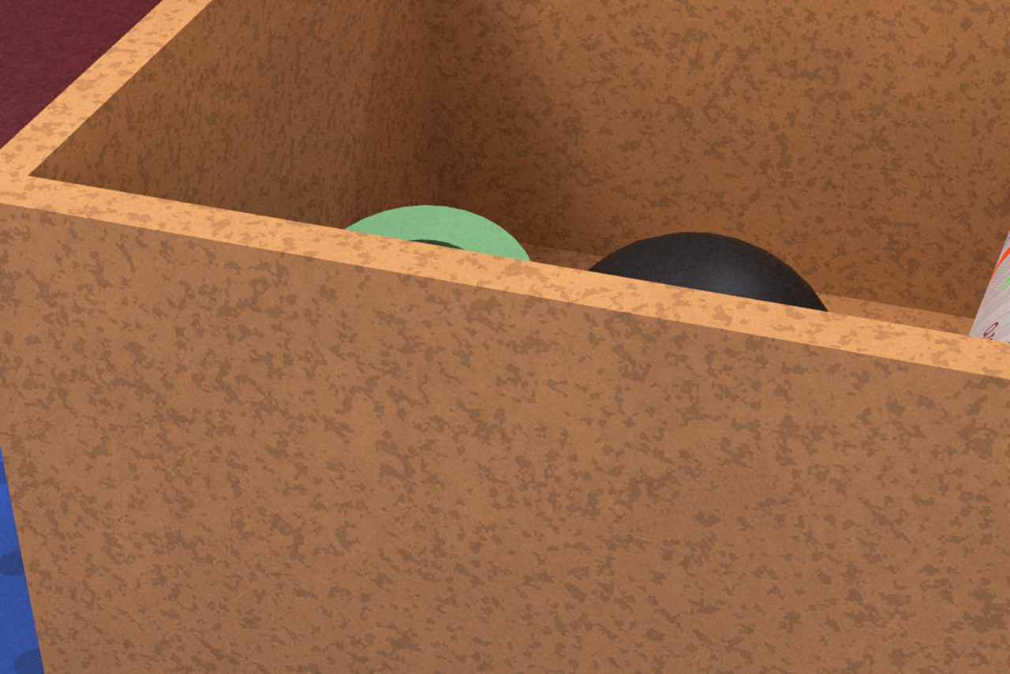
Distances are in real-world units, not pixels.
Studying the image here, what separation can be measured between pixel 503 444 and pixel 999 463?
8.4 centimetres

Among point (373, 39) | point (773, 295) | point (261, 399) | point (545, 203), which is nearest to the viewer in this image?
point (261, 399)

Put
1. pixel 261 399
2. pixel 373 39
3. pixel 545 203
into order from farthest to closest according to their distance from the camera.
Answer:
pixel 545 203, pixel 373 39, pixel 261 399

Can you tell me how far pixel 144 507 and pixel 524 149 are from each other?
0.19m

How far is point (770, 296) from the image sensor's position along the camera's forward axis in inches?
18.69

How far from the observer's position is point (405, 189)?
0.59 meters

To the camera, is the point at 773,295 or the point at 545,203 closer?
the point at 773,295

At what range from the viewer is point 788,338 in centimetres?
36.7

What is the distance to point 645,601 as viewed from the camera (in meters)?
0.41

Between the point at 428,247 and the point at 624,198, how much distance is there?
0.683ft

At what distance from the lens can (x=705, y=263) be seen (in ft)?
1.56

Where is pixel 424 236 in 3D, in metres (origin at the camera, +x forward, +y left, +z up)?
(0.483, 0.017, 0.021)

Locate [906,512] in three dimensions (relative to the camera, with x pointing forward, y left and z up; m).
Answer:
(0.377, -0.064, -0.028)

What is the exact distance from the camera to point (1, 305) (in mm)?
424

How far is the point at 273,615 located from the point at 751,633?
95mm

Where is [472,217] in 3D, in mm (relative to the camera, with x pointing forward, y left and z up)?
(485, 7, 25)

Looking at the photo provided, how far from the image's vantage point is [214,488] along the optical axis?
1.412 feet

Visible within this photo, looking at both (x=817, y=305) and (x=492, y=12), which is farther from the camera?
(x=492, y=12)

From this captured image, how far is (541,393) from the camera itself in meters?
0.39

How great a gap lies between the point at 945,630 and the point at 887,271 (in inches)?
8.05

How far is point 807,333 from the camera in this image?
1.209 feet

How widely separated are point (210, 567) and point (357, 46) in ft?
0.51
